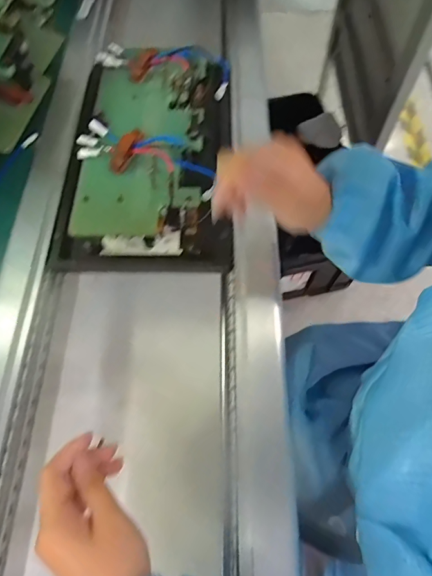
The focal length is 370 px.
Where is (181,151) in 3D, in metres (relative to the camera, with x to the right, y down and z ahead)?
(-0.036, -0.143, 0.387)

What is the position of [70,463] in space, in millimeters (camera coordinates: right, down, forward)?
(-112, 135, 284)

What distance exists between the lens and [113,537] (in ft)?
0.88

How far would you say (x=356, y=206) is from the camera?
314mm

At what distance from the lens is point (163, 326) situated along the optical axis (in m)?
0.49

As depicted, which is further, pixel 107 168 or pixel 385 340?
pixel 385 340

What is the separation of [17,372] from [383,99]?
1132 millimetres

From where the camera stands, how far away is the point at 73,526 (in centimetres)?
26.1

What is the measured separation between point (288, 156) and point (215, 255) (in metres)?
0.15

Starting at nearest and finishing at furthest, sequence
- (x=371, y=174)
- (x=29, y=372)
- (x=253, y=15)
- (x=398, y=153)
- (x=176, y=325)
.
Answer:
(x=371, y=174)
(x=29, y=372)
(x=176, y=325)
(x=253, y=15)
(x=398, y=153)

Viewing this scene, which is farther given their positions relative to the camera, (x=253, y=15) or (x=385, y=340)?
(x=253, y=15)

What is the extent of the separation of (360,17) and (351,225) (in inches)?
43.75

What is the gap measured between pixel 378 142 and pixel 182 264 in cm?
102.2

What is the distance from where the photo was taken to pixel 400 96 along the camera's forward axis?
1026 millimetres

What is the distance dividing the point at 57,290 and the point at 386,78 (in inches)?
39.99

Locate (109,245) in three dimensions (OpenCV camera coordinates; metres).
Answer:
(-0.120, -0.048, 0.416)

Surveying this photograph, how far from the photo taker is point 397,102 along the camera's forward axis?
1047mm

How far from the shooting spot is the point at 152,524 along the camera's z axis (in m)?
0.41

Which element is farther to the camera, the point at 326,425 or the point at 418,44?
the point at 418,44

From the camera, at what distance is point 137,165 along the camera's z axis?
405mm

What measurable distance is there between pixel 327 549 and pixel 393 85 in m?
1.08

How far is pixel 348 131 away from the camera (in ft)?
3.76

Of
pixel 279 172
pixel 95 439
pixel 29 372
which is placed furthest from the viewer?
pixel 95 439
